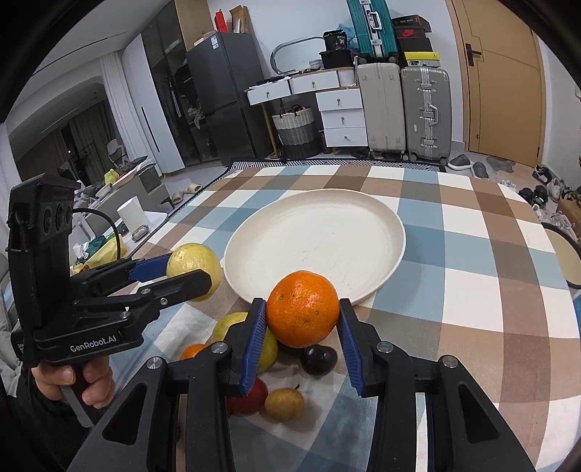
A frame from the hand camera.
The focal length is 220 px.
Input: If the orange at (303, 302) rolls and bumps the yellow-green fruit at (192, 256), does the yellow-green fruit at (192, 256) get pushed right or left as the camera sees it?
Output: Left.
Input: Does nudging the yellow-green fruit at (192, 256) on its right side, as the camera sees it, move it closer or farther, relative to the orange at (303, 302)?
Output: Farther.
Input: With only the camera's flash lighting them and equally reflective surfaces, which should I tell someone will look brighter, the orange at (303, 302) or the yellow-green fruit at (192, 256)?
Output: The orange.
